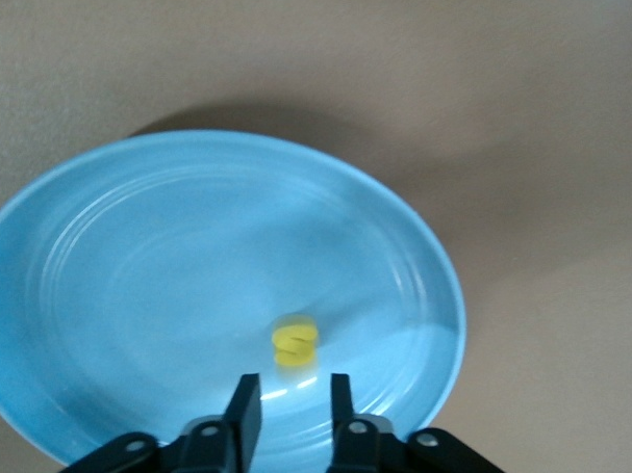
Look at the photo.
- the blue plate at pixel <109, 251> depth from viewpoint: 15.8 cm
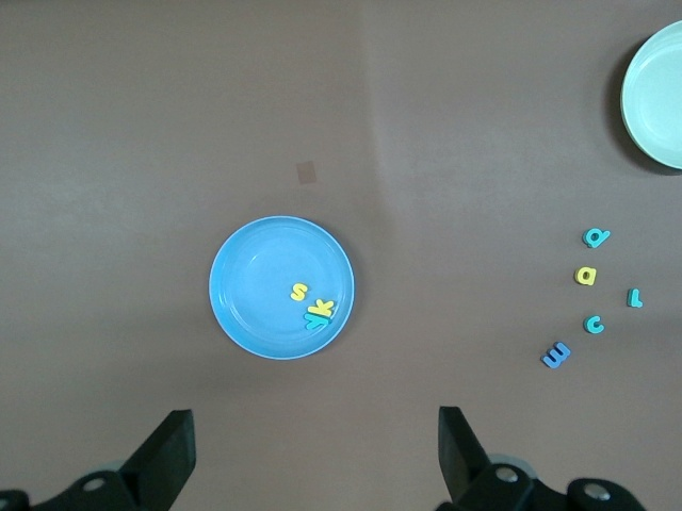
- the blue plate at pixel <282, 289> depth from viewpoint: 58.1 cm
